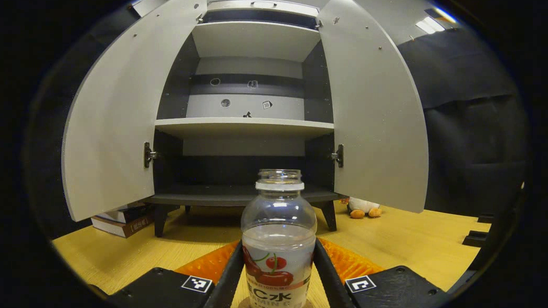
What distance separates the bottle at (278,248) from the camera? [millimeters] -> 94
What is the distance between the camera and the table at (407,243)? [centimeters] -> 25.2
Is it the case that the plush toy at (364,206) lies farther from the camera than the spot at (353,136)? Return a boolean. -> True
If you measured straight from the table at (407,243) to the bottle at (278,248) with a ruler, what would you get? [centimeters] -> 39.7
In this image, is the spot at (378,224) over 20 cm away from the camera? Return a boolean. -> True
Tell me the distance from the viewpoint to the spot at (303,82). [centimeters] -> 67.3
